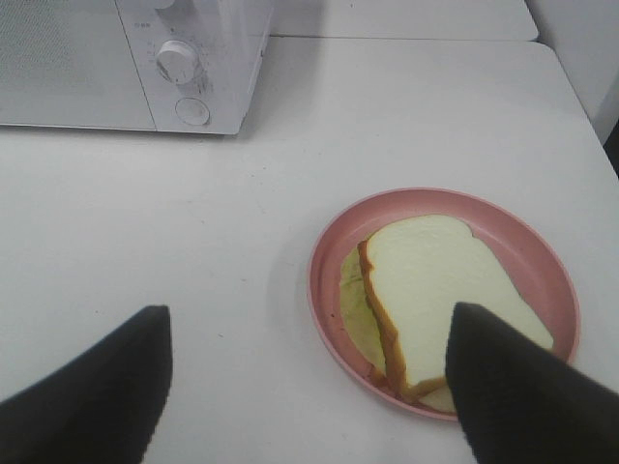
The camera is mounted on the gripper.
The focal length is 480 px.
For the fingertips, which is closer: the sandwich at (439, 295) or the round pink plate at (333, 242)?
sandwich
